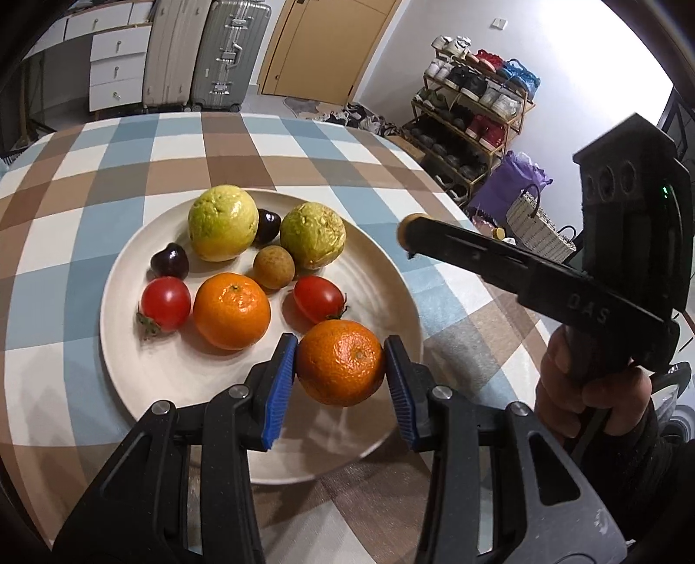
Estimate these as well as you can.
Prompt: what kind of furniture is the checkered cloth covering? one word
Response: table

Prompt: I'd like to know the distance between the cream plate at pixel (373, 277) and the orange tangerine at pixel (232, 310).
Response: ~0.114m

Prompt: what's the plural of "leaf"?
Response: leaves

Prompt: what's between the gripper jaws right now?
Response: an orange tangerine

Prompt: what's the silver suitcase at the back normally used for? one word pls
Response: travel

